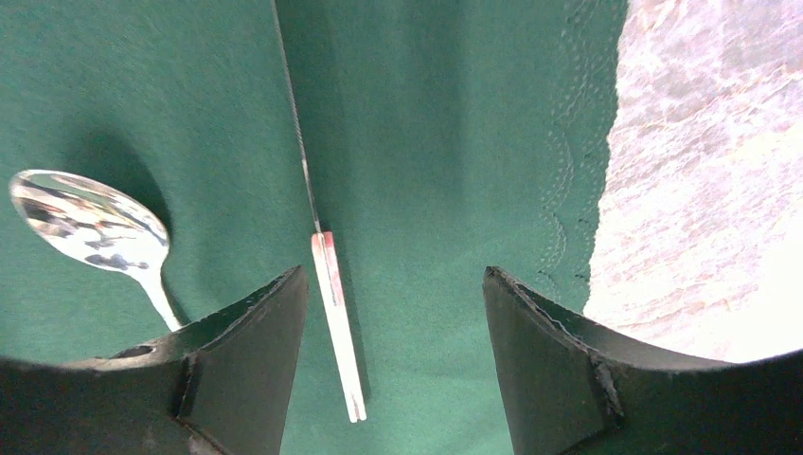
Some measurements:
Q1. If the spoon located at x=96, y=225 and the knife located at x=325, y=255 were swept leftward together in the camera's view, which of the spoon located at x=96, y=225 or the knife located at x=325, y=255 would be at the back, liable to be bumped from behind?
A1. The knife.

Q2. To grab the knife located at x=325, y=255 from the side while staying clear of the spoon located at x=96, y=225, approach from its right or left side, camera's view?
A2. Right.

